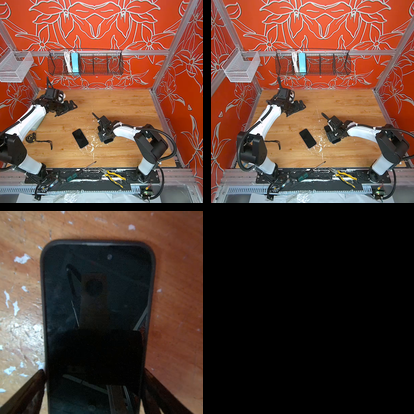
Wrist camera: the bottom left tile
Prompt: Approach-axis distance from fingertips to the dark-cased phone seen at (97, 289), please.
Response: 0.016 m.

